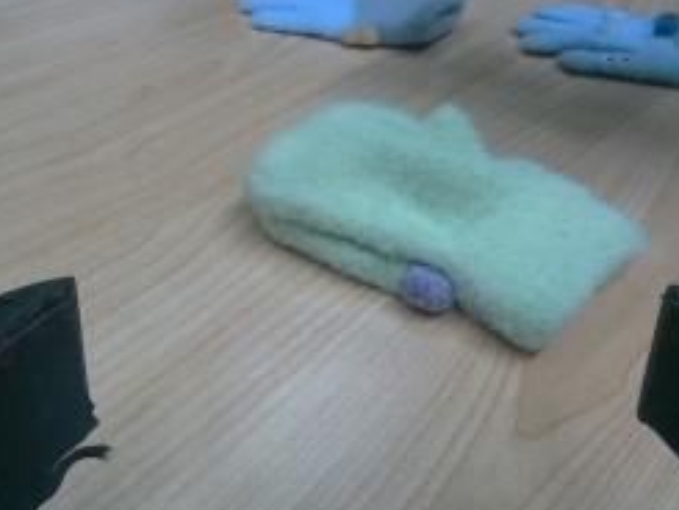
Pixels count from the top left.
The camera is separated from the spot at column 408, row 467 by 13.8 centimetres.
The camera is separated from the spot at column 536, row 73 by 31.0 centimetres.
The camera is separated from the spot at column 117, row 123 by 25.9 centimetres.
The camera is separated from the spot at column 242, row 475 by 13.4 centimetres.
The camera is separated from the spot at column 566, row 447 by 14.4 centimetres.
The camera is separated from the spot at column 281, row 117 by 26.6 centimetres.
